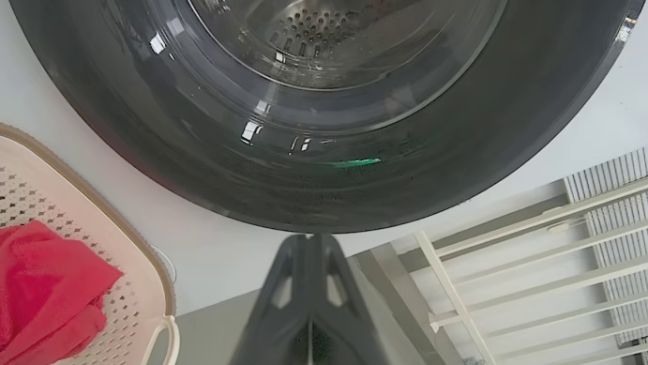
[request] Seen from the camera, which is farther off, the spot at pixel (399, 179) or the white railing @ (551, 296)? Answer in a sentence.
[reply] Out of the spot at pixel (399, 179) and the white railing @ (551, 296), the one further from the camera is the white railing @ (551, 296).
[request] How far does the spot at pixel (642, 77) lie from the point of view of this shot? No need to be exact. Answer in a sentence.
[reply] The spot at pixel (642, 77) appears at a camera distance of 41 cm.
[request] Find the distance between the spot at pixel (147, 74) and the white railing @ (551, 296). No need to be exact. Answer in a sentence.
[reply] A string stretched from the spot at pixel (147, 74) to the white railing @ (551, 296) would measure 172 cm.
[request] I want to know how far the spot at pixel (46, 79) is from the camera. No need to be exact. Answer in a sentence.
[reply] In this image, the depth of the spot at pixel (46, 79) is roughly 41 cm.
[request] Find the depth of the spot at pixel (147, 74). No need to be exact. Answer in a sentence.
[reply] The camera is separated from the spot at pixel (147, 74) by 38 cm.
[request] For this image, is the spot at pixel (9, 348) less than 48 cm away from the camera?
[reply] Yes.
